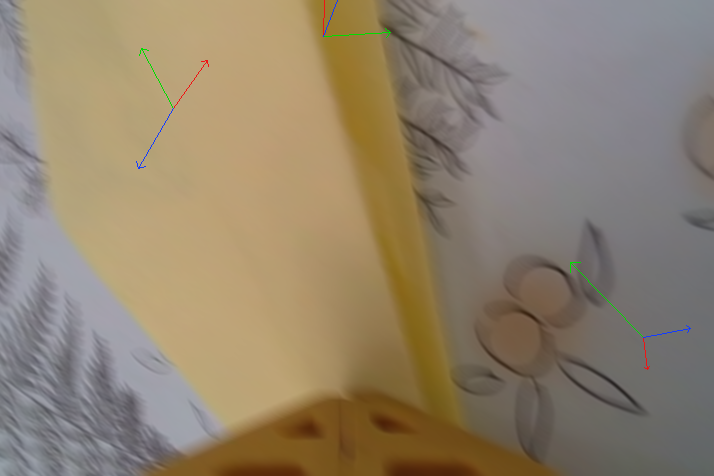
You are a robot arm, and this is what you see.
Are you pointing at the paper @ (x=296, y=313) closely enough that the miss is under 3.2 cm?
yes
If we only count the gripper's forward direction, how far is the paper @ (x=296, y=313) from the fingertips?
About 1.5 cm, forward only.
